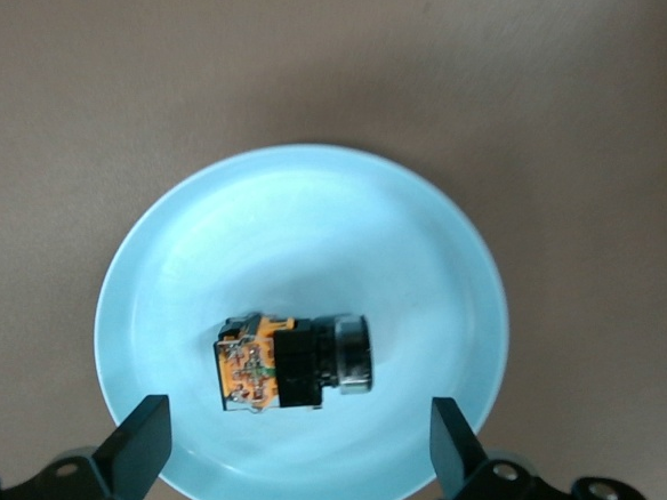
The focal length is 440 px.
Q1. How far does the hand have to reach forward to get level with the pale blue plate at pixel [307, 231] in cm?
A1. 4.3

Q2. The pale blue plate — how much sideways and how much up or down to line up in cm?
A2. 0.1 to the right; 6.9 up

